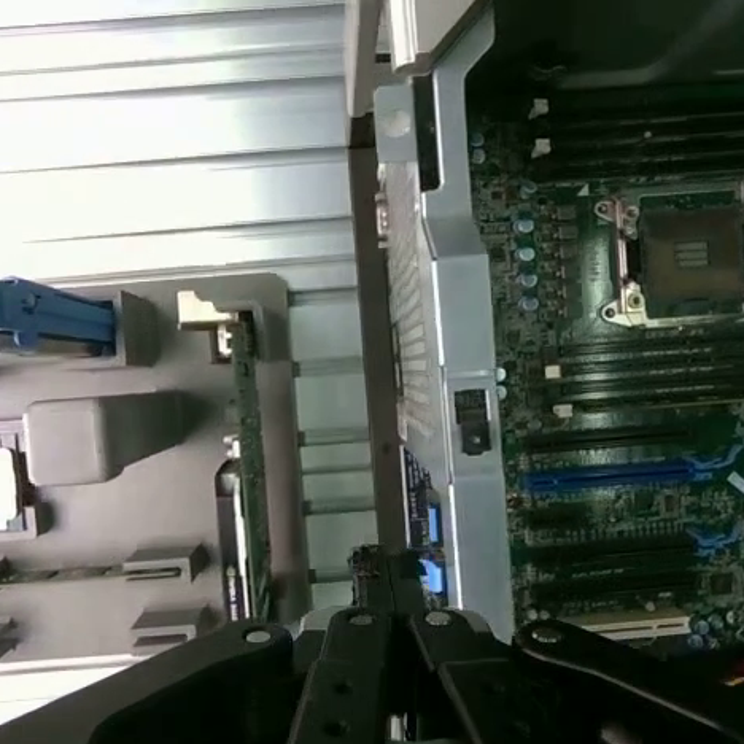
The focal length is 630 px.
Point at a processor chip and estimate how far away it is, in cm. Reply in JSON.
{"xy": [693, 250], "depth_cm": 33.4}
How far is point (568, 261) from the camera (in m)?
0.329
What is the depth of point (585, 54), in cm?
30.3
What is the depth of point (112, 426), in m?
0.215
